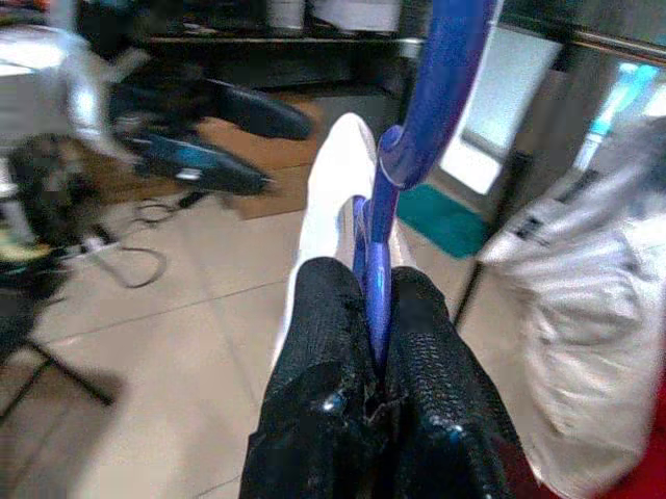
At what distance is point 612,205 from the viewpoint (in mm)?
574

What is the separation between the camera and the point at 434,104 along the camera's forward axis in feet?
0.189

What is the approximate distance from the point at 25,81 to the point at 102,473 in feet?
3.137

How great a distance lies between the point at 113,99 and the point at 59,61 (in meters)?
0.036

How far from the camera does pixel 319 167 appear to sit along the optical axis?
6.99 inches

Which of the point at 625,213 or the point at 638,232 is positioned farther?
the point at 625,213

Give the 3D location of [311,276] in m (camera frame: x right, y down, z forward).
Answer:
(-0.004, 0.006, 0.082)

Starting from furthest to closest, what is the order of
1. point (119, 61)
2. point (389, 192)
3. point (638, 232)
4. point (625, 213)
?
point (625, 213), point (638, 232), point (119, 61), point (389, 192)

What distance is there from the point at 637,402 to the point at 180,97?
1.668 ft

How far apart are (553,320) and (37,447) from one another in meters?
1.094

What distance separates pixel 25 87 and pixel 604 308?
1.646ft

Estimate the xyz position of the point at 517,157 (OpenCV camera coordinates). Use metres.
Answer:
(0.282, -0.133, 0.636)

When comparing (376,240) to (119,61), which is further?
(119,61)

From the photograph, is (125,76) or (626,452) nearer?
(125,76)

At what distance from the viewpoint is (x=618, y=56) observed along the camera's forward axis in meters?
0.509

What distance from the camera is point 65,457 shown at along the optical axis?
36.33 inches

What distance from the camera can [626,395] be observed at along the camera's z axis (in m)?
0.429

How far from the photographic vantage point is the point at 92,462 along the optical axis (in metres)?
0.919

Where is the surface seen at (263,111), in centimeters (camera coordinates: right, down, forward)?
(-4.4, -8.4, 26.5)

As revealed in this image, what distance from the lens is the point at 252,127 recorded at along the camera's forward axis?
27.4 centimetres

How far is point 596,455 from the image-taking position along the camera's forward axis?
49.0cm

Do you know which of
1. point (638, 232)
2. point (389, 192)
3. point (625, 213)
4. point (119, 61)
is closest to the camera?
point (389, 192)
